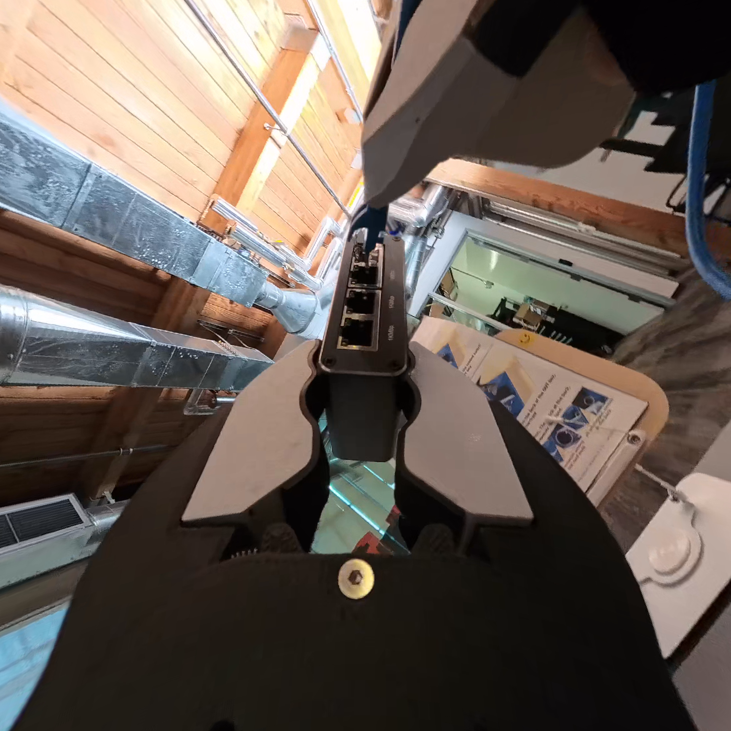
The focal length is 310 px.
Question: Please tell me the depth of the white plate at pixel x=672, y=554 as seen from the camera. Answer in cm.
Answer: 38.8 cm

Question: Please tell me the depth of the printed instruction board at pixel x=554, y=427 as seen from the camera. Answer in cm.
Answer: 41.4 cm

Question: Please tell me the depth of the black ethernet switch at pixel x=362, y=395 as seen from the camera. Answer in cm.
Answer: 9.7 cm

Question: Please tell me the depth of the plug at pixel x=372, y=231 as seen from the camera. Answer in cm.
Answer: 11.3 cm

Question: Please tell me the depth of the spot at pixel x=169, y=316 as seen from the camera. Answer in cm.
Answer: 237.8 cm

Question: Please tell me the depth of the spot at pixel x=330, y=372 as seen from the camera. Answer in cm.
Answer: 9.0 cm

